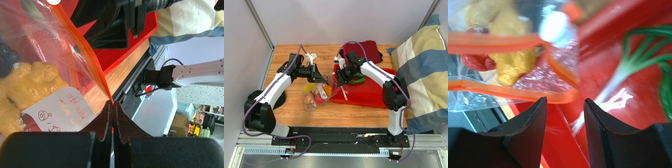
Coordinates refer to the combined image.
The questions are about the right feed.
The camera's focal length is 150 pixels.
For the fingertips to be even with the toy green onion located at (663, 59), the arm must advance 5 cm.
The lateral offset of the toy green onion located at (663, 59) from the gripper fingertips is 11 cm to the right.
